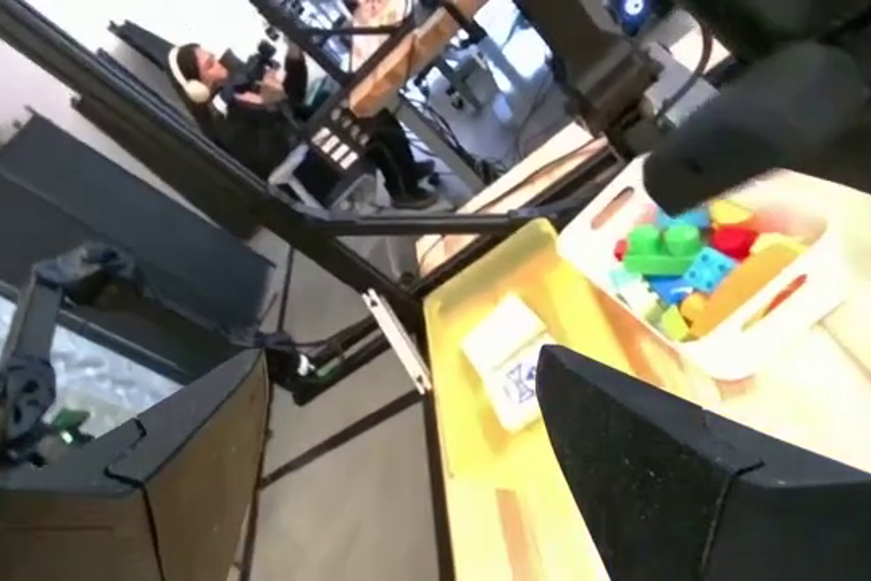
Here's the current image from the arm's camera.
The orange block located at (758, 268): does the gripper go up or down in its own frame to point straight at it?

Down.

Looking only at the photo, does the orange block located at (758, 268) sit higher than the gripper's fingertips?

Yes.

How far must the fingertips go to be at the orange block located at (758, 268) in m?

0.387 m.

